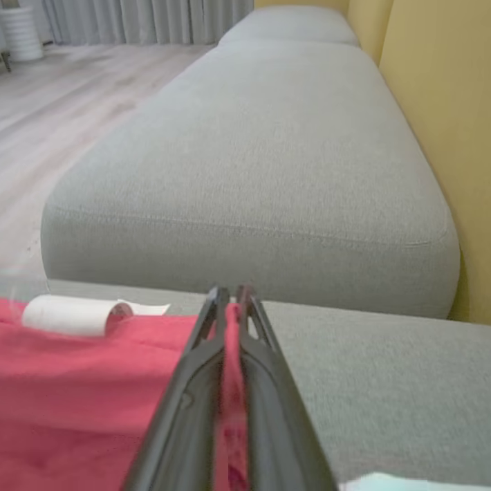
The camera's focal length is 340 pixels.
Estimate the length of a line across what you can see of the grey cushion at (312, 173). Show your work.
Real span ~ 49.4 cm
Endpoints: (91, 150), (438, 186)
Span in the image = sqrt((438 - 91)**2 + (186 - 150)**2) = 349 px
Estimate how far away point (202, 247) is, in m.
0.41
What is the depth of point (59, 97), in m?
1.89
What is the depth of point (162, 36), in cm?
296.7
